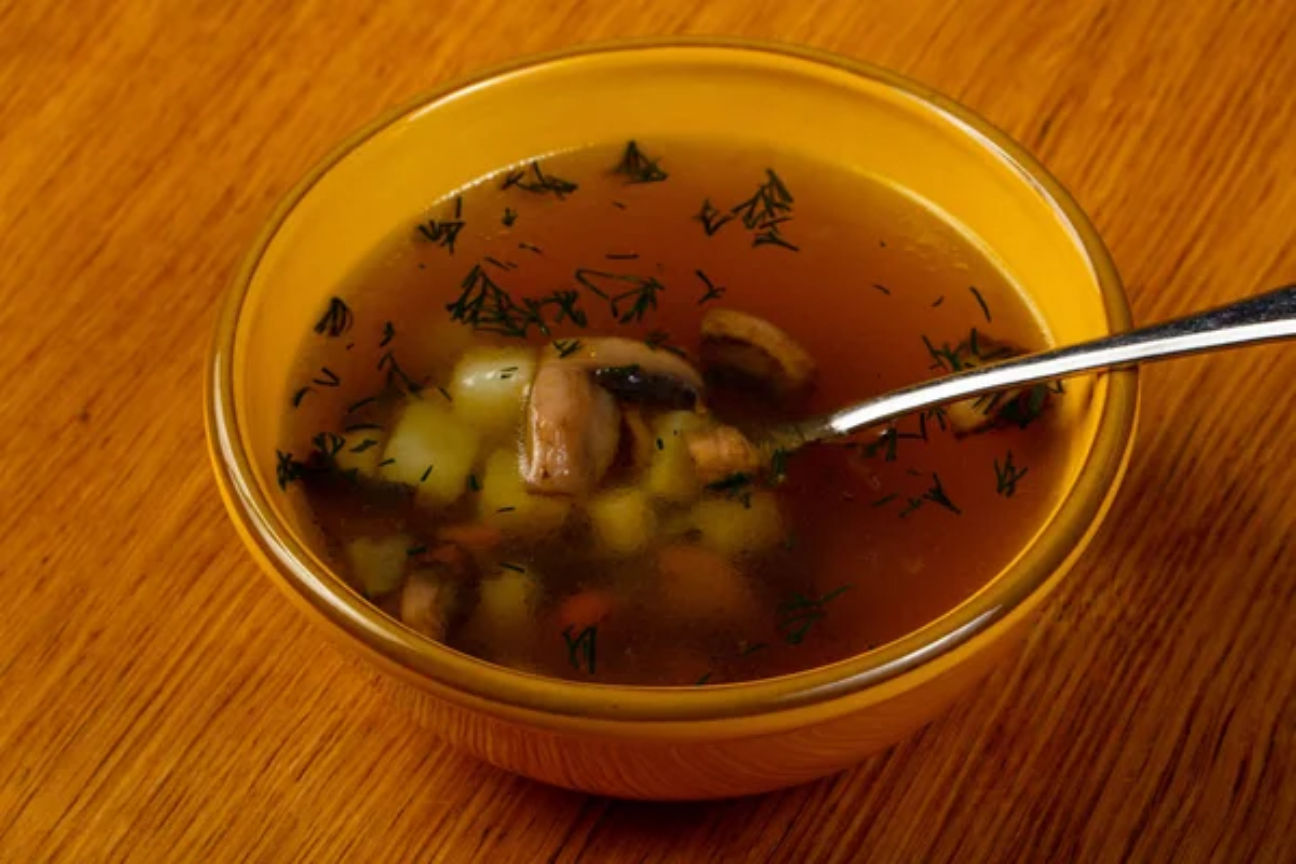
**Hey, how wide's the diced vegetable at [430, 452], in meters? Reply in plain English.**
Maybe 0.015m.

